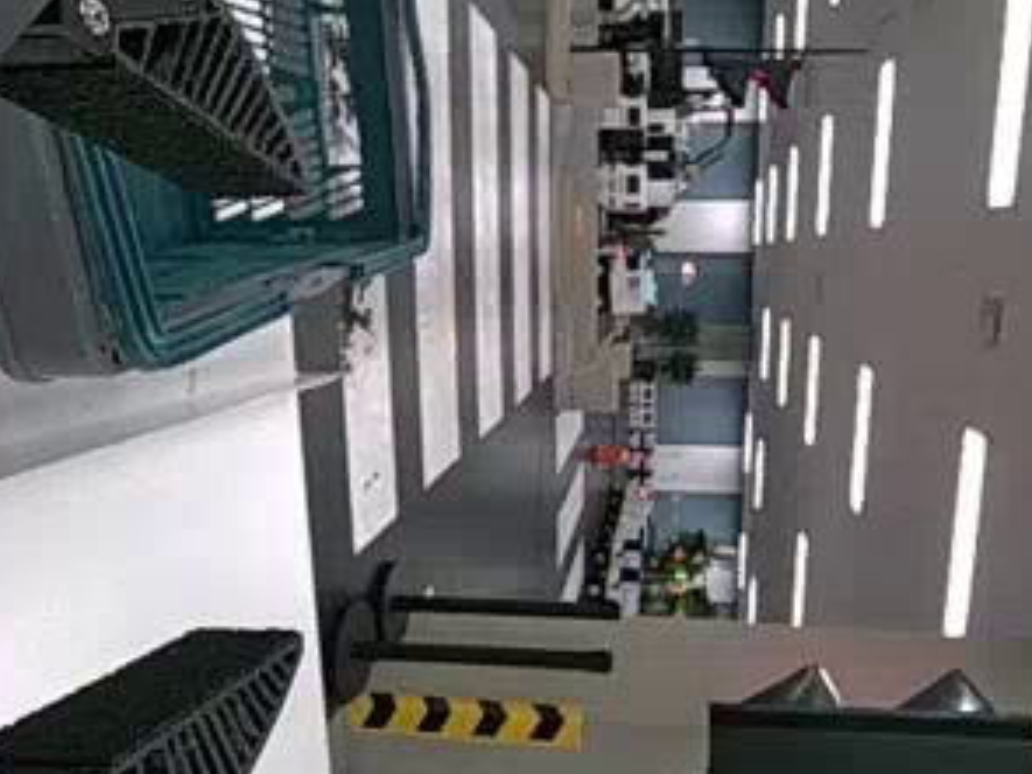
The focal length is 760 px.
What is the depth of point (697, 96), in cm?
1048.9
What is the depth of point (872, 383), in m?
6.17
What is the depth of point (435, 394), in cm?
338.4
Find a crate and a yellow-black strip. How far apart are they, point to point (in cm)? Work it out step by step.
Crate: at (131, 320), depth ≈ 22.0 cm
Yellow-black strip: at (435, 719), depth ≈ 246.8 cm
Offset across the image ≈ 109.0 cm
Depth offset = 246.8 - 22.0 = 224.8 cm
Total distance = √(offset across the image² + depth offset²) = √(109.0² + 224.8²) = 249.8 cm
